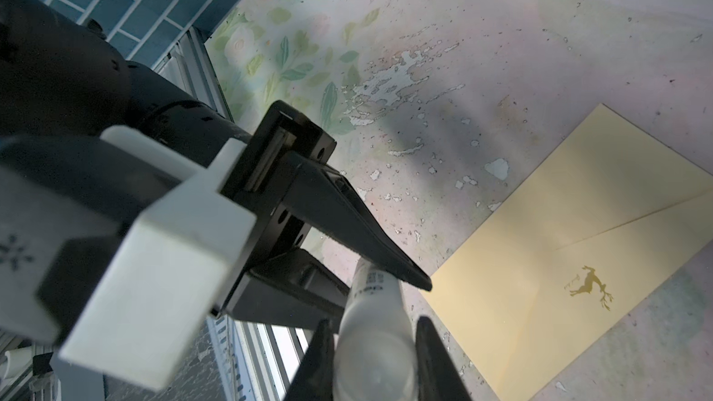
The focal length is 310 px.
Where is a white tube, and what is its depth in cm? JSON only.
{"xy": [374, 362], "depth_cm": 8.0}
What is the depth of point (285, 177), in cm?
12.7
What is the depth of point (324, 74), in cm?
41.1
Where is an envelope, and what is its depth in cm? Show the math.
Location: (615, 211)
Endpoints: (459, 344), (676, 153)
Span in the image = √((676 − 459)² + (344 − 153)²) = 289 px
Real span ≈ 22.3 cm
Depth = focal length × real span ÷ span in the image = 310 × 22.3 ÷ 289 = 23.9 cm
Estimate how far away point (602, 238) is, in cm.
24.1
